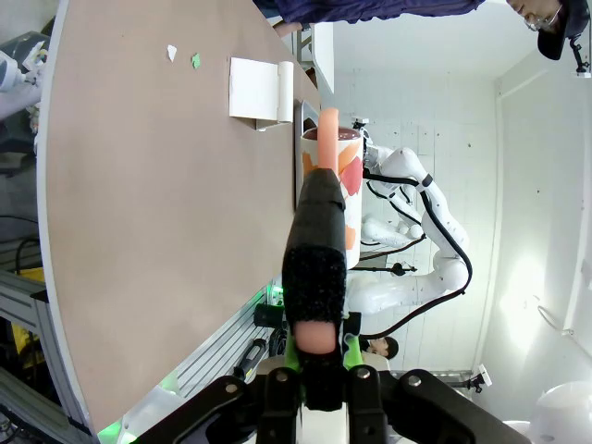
- What depth would a depth sensor at the camera report for the spot at (291, 74)? (Unit: cm) Leave out the unit.
= 54
- What's the distance to the spot at (531, 104) from the camera position? (Unit: cm) Leave out the unit.
= 256
- Camera distance of the spot at (507, 225)? (Unit: cm) Leave out the unit.
= 340
- closer to camera: the spot at (249, 80) or the spot at (499, 17)?
= spot at (249, 80)
- Depth-wise, which is further back, the spot at (107, 315) or the spot at (506, 59)?
= spot at (506, 59)
